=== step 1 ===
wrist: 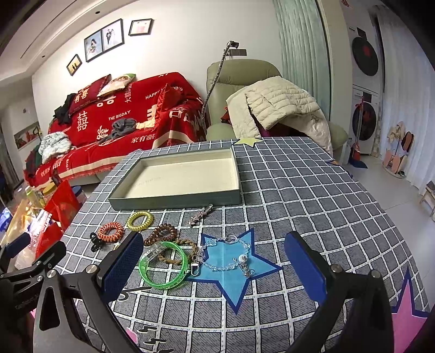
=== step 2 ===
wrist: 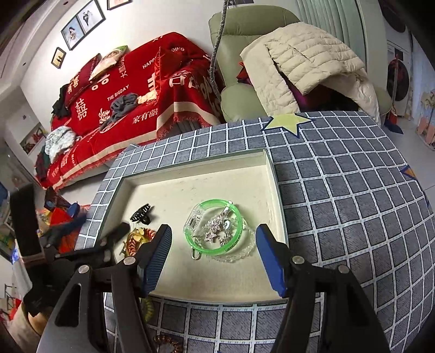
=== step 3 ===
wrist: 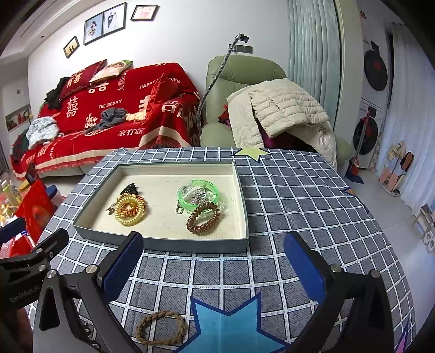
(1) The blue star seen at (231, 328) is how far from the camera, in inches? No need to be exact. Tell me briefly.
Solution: Close to 5 in.
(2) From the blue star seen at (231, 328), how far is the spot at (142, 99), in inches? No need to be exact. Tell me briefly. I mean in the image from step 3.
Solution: Best guess: 69 in.
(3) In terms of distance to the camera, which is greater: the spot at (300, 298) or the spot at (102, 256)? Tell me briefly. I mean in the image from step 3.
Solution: The more distant is the spot at (102, 256).
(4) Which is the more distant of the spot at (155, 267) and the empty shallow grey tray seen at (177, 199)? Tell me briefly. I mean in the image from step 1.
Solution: I think the empty shallow grey tray seen at (177, 199).
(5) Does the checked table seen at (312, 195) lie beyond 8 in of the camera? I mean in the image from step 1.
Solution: Yes
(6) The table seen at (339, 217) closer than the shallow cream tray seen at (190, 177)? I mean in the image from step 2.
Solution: Yes
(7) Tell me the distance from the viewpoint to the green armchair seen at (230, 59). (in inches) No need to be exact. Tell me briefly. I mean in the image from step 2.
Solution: Depth: 33 in.
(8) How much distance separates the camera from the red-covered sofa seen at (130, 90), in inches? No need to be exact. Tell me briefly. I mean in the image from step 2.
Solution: Roughly 50 in.
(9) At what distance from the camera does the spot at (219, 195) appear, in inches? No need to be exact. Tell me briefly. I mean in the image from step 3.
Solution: The depth is 13 in.
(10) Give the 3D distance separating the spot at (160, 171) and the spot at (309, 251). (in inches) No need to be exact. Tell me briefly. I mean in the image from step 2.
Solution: It comes to 11 in.
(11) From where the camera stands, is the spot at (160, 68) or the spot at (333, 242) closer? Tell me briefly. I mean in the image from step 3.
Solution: That's the spot at (333, 242).
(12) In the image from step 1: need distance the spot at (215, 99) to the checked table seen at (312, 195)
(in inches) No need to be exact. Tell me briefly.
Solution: Roughly 48 in in a straight line.
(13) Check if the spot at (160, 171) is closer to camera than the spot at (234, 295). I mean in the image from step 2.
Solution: No
